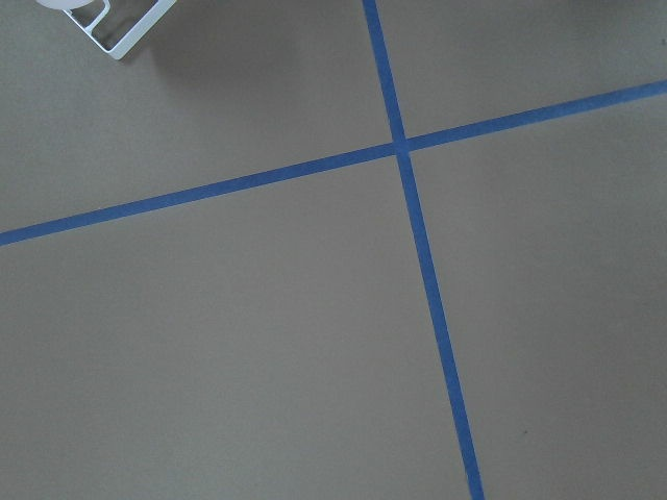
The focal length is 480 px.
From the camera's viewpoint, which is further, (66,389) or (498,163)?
(66,389)

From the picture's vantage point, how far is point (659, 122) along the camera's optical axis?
0.36 m

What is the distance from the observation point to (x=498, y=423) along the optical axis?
364 millimetres

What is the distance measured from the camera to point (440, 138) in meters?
0.37

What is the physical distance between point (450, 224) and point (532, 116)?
0.332ft

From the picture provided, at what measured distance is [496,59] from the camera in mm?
367

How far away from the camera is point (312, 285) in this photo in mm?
376

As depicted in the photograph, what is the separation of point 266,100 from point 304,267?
0.441ft

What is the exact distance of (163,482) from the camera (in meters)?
0.38

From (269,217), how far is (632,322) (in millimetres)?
283

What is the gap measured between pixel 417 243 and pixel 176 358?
8.26 inches

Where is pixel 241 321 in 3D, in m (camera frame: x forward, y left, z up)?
(0.381, 0.073, -0.054)

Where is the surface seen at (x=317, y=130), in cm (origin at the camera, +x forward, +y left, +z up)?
(37.7, 1.3, 9.5)

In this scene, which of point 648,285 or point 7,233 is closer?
point 648,285

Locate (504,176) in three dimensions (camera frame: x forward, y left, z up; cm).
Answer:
(36.6, -12.9, 5.8)

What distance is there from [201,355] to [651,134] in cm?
38.0

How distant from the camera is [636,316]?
35.7 cm

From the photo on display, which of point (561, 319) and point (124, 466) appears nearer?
point (561, 319)

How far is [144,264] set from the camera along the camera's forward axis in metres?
0.39

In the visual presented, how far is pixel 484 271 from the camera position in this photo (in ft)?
1.20

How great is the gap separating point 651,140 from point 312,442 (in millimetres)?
342
